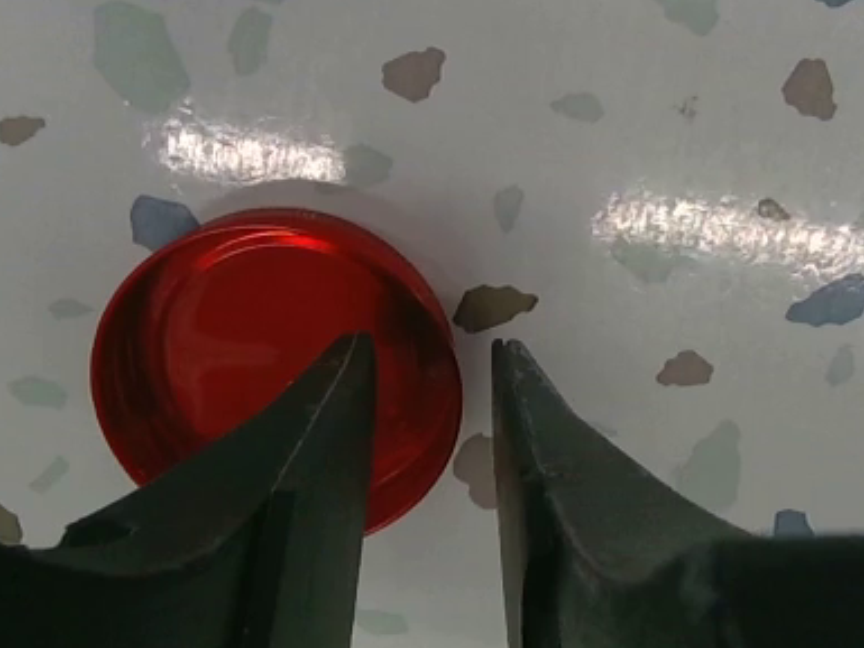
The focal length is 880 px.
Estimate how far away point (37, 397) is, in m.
0.168
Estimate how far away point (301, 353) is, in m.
0.156
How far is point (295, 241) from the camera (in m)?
0.151
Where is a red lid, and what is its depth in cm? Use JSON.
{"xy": [232, 310], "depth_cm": 15.5}
